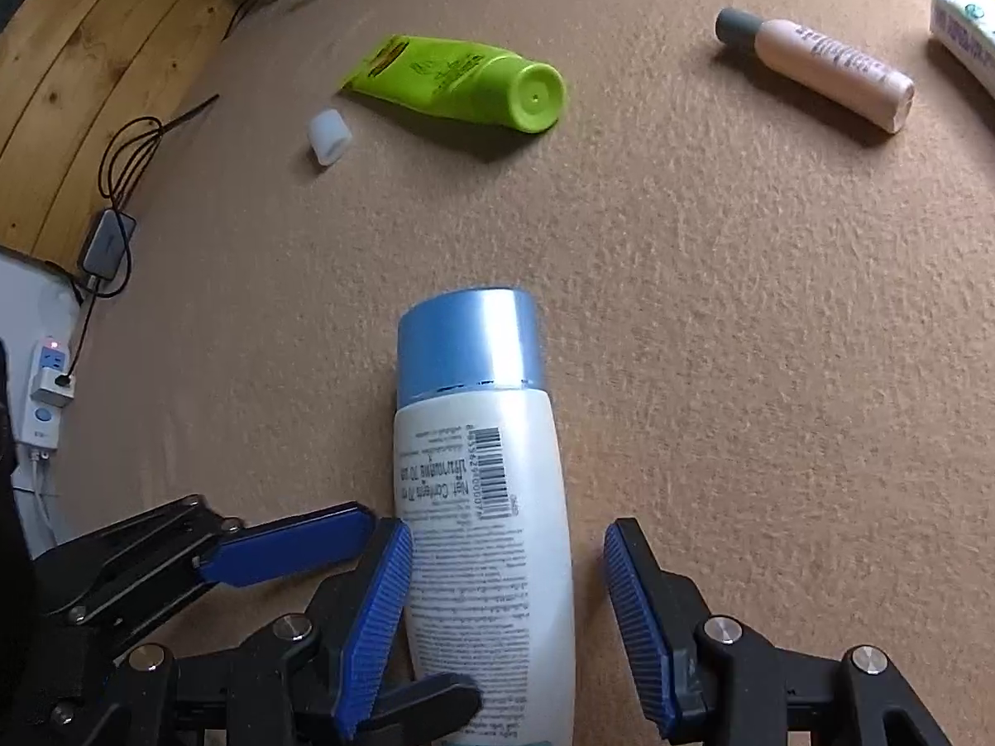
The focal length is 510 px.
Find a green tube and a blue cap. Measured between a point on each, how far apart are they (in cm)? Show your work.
Green tube: at (456, 83), depth: about 16.9 cm
Blue cap: at (470, 344), depth: about 12.6 cm
Gap in the image plane: about 10.8 cm
Depth gap = 16.9 - 12.6 = 4.3 cm
Distance = sqrt(gap in the image plane^2 + depth gap^2) = sqrt(10.8^2 + 4.3^2) = 11.6 cm
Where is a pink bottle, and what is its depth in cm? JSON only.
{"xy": [816, 56], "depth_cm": 10.8}
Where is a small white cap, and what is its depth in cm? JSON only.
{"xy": [329, 135], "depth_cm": 21.8}
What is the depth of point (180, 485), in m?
0.234
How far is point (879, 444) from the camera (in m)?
0.101
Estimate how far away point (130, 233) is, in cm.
37.7
